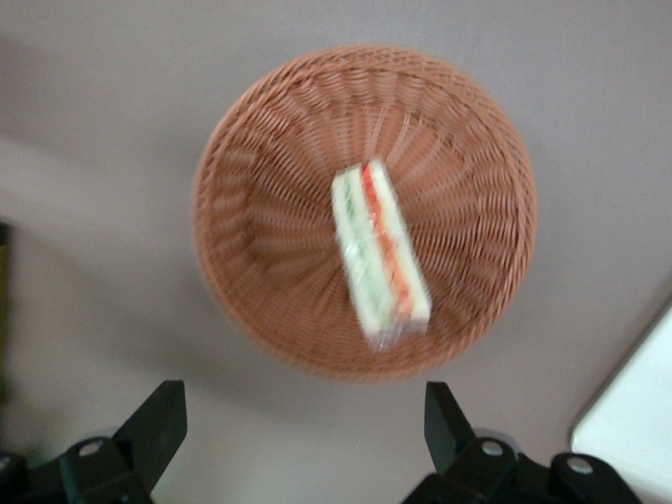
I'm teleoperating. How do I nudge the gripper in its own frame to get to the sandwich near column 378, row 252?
The TCP reaches the sandwich near column 378, row 252 after a tool-frame translation of 4.3 centimeters right, 3.2 centimeters up and 15.1 centimeters forward.
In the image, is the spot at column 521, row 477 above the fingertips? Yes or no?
No.
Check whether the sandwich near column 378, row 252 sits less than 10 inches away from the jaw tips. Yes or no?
Yes.
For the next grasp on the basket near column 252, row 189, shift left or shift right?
Relative to the gripper, the basket near column 252, row 189 is on the left.
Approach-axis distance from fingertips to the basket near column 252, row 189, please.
The forward distance from the fingertips along the gripper's axis to the basket near column 252, row 189 is 24.1 centimeters.
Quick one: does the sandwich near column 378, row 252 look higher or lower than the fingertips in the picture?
The sandwich near column 378, row 252 is higher in the picture.
